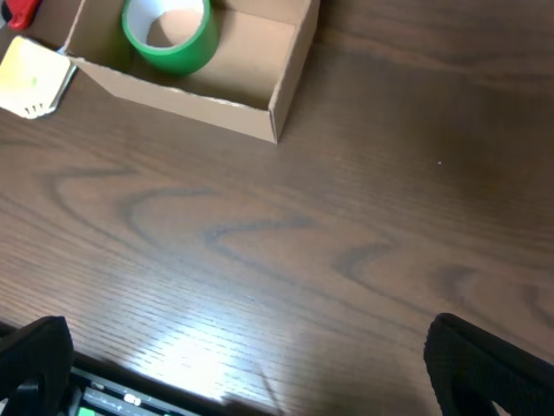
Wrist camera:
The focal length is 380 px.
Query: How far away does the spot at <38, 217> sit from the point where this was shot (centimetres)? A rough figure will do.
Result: 39 centimetres.
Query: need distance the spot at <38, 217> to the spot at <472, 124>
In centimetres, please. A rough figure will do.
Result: 46 centimetres.
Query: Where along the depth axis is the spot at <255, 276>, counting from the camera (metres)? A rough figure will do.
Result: 0.38 metres.
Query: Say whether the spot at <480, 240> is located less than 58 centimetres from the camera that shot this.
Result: Yes.
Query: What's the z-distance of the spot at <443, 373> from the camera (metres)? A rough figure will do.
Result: 0.09 metres.
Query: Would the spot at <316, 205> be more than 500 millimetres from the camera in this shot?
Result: No.
